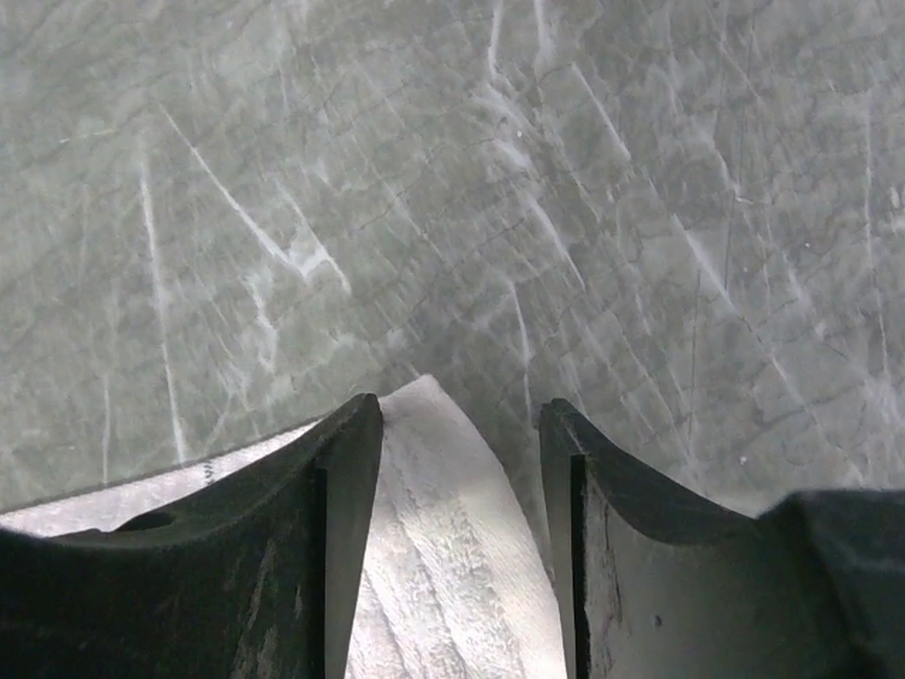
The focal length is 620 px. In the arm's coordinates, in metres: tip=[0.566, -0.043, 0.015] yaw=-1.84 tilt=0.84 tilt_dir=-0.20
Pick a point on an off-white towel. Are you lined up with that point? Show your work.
Off-white towel: pixel (457, 614)
Where the gripper would land, going straight down: (462, 410)
Error right in the image ≈ -0.002 m
Error up in the image ≈ -0.053 m
Image right, in the arm's axes = (cos(yaw), sin(yaw)) = (cos(-1.84), sin(-1.84)) = (-0.266, -0.964)
Image up, in the arm's axes = (-sin(yaw), cos(yaw)) = (0.964, -0.266)
Move = error right × image right + error up × image up = -0.002 × (-0.266, -0.964) + (-0.053) × (0.964, -0.266) = (-0.051, 0.016) m
Goal = tip + move = (0.566, -0.043) + (-0.051, 0.016) = (0.515, -0.027) m
Length of the move = √((-0.051)² + 0.016²) = 0.053 m
Lined up (within 0.02 m)? 0.053 ≥ 0.02, so no
